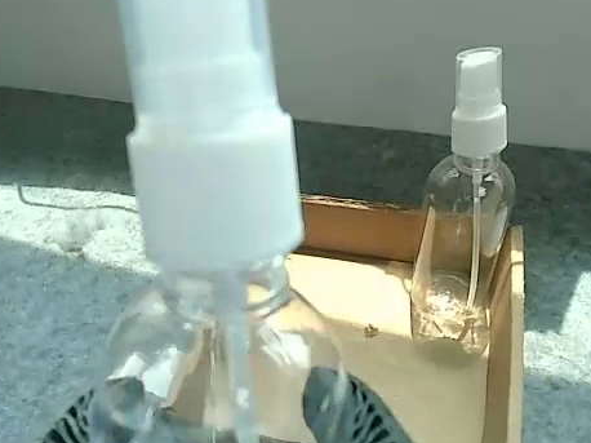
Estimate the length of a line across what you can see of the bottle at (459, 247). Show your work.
True size ≈ 15.8 cm
Edge pixels: (439, 360), (495, 47)
Apparent size = √((495 - 439)² + (360 - 47)²) = 318 px
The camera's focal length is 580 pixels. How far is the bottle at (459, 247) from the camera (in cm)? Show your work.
Depth = focal length · true size / apparent size = 580 · 15.8 / 318 = 28.8 cm
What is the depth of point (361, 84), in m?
0.434
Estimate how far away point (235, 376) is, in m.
0.098
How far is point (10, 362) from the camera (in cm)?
34.8
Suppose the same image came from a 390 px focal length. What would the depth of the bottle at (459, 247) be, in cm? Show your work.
Depth = focal length · true size / apparent size = 390 · 15.8 / 318 = 19.4 cm
